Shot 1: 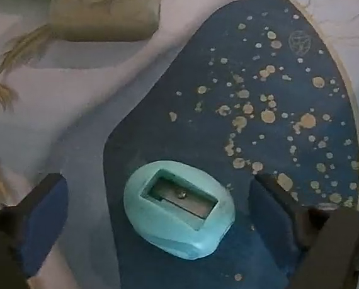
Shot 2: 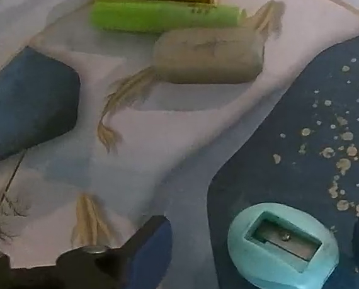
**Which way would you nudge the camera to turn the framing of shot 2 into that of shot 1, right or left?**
right

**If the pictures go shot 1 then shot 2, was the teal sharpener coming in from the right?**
no

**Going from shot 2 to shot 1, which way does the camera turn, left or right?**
right

